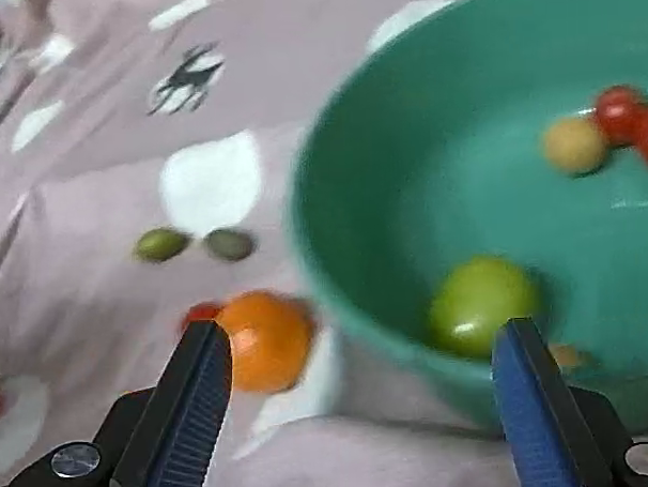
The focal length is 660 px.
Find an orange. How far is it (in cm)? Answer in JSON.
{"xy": [265, 328], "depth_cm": 25.6}
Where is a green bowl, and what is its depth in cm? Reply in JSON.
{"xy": [420, 168], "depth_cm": 30.7}
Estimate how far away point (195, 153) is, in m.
0.389
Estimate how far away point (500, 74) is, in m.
0.314
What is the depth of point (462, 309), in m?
0.225
